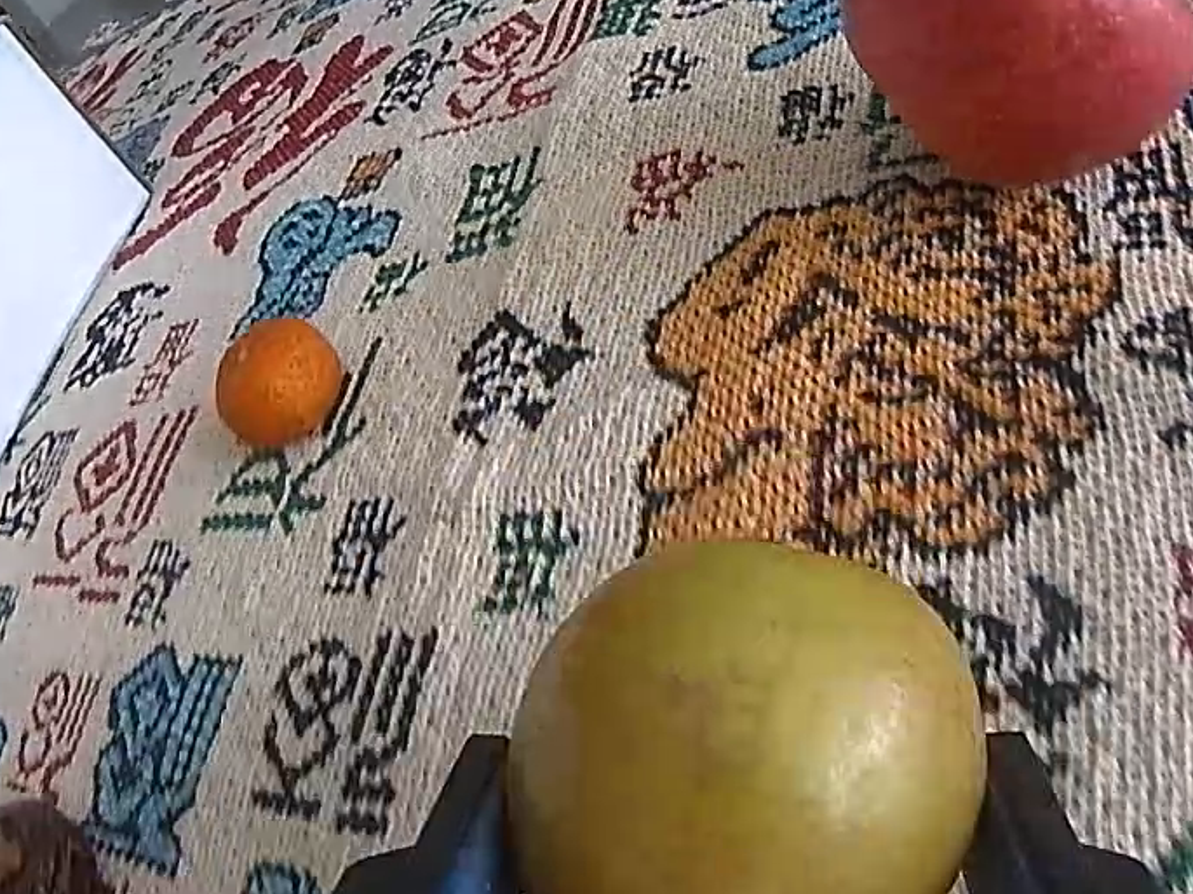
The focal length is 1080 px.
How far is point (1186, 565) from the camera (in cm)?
14.7
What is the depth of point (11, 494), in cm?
29.2
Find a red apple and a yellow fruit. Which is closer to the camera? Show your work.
Red apple: pixel (1017, 14), depth ≈ 15.7 cm
Yellow fruit: pixel (746, 746), depth ≈ 9.2 cm
Comparison: 9.2 < 15.7
Closer to the camera: yellow fruit
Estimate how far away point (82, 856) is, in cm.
18.3
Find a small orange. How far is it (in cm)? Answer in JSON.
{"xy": [283, 377], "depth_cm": 22.7}
